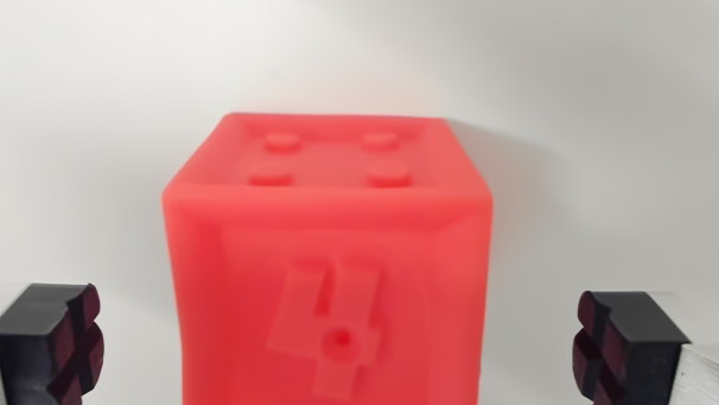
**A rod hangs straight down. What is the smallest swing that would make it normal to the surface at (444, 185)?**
89 degrees

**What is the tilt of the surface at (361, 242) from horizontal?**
6 degrees

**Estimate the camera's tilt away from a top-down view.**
22 degrees

